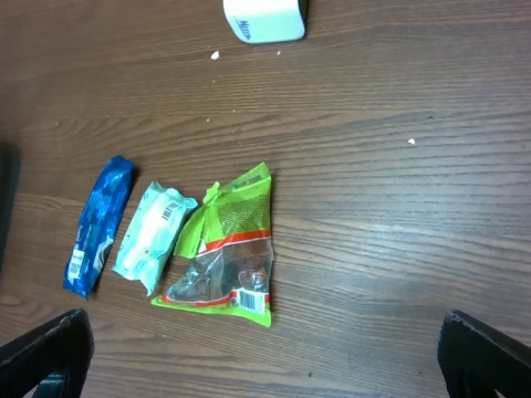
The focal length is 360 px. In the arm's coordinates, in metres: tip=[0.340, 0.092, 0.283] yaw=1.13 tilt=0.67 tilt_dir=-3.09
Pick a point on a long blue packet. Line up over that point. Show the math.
Long blue packet: at (101, 217)
Spot straight below the gripper: (365, 273)
Gap right in the image ≈ -0.339 m
Gap up in the image ≈ 0.065 m
Image right, in the arm's axes = (cos(yaw), sin(yaw)) = (cos(1.13), sin(1.13)) = (0.427, 0.904)
Image up, in the arm's axes = (-sin(yaw), cos(yaw)) = (-0.904, 0.427)
Move = gap right * image right + gap up * image up = -0.339 * (0.427, 0.904) + 0.065 * (-0.904, 0.427) = (-0.204, -0.279) m
Goal = tip + move = (0.340, 0.092) + (-0.204, -0.279) = (0.136, -0.187) m
Distance to move = sqrt((-0.204)^2 + (-0.279)^2) = 0.346 m
Lined up before moving (within 0.02 m)? 0.346 >= 0.02, so no
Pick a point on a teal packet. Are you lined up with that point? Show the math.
Teal packet: at (164, 208)
Spot straight below the gripper: (365, 273)
Gap right in the image ≈ -0.231 m
Gap up in the image ≈ 0.072 m
Image right, in the arm's axes = (cos(yaw), sin(yaw)) = (cos(1.13), sin(1.13)) = (0.427, 0.904)
Image up, in the arm's axes = (-sin(yaw), cos(yaw)) = (-0.904, 0.427)
Move = gap right * image right + gap up * image up = -0.231 * (0.427, 0.904) + 0.072 * (-0.904, 0.427) = (-0.164, -0.178) m
Goal = tip + move = (0.340, 0.092) + (-0.164, -0.178) = (0.176, -0.086) m
Distance to move = sqrt((-0.164)^2 + (-0.178)^2) = 0.242 m
Lined up (within 0.02 m)? 0.242 >= 0.02, so no
